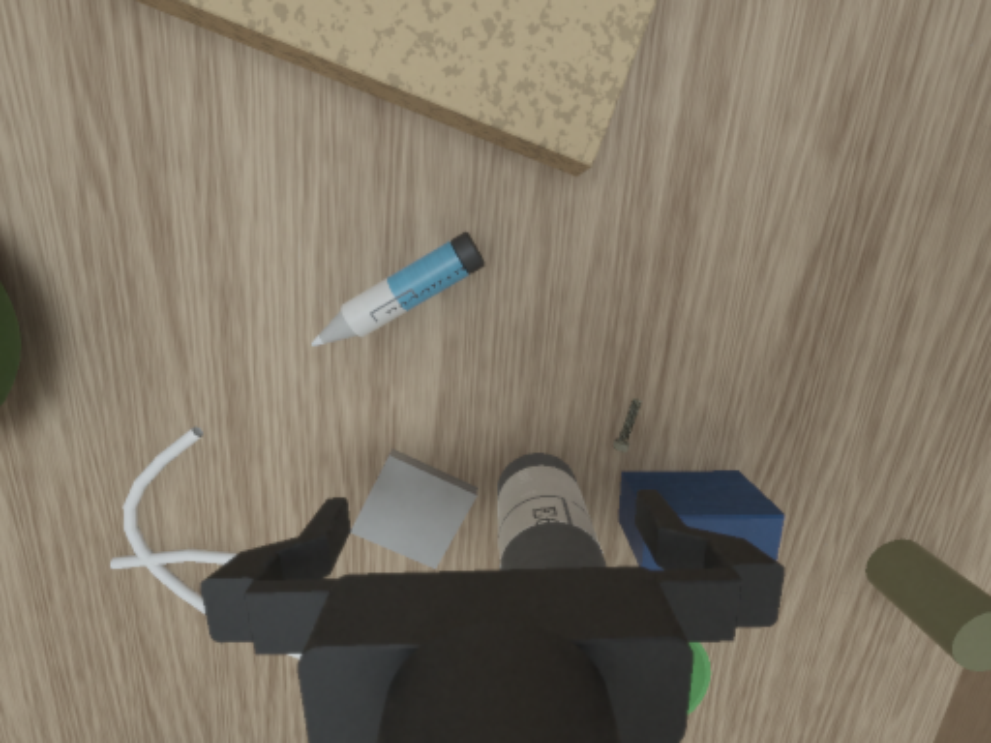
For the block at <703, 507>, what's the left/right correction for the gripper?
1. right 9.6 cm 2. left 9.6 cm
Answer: 1. right 9.6 cm
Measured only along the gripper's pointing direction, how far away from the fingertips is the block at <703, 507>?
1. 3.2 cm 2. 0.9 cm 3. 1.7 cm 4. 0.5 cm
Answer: 1. 3.2 cm
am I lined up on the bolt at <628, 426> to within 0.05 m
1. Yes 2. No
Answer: 2. No
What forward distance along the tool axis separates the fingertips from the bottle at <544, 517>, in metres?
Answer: 0.009 m
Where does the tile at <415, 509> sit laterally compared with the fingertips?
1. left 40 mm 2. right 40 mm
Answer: 1. left 40 mm
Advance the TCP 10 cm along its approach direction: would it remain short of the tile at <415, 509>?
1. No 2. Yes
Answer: 1. No
